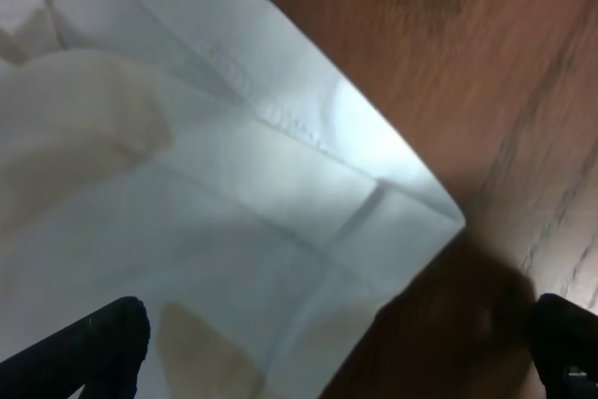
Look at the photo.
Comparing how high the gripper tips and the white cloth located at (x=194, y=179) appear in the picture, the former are lower.
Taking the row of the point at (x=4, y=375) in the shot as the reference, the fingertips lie above it.
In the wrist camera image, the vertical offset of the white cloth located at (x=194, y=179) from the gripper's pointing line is 0.026 metres up.
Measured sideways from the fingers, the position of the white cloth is 0.035 metres left.
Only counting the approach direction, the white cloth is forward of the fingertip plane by 0.020 metres.
